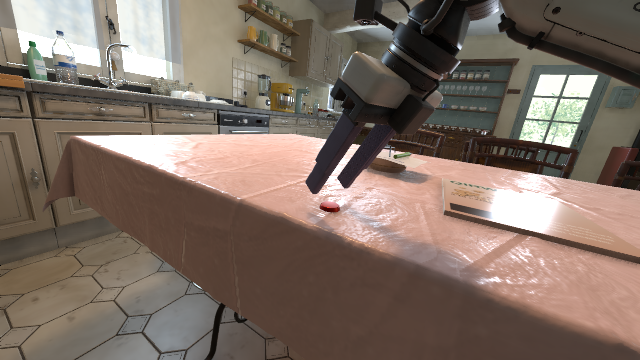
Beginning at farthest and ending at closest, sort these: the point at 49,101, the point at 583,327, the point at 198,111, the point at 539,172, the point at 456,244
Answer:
the point at 198,111, the point at 49,101, the point at 539,172, the point at 456,244, the point at 583,327

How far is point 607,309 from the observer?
0.645 feet

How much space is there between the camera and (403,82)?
212mm

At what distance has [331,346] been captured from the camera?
29.0cm

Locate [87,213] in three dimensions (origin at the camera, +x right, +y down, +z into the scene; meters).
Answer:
(-1.367, 0.197, 1.344)

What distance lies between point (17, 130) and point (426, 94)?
173.7 centimetres

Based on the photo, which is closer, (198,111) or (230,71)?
(198,111)

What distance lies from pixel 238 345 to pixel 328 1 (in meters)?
4.14

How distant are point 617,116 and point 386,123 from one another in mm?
5287

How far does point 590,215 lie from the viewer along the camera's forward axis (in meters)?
0.47

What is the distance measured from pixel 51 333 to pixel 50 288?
30.9 cm

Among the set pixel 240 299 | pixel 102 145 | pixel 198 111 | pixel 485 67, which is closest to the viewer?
pixel 240 299

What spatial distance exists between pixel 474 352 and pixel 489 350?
1.3 centimetres

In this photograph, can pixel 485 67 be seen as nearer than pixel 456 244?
No

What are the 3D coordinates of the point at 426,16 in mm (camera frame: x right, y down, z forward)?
(89, -137, 191)

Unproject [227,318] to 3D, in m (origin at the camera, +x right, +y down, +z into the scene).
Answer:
(-0.406, 0.608, 1.003)

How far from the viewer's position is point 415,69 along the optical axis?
210 millimetres

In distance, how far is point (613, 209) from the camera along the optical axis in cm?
53.0

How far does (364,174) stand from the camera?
0.59 metres

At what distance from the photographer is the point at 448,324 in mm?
216

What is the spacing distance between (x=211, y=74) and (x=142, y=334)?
2.32 m

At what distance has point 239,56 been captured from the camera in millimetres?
2628

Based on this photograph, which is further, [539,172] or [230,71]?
[230,71]
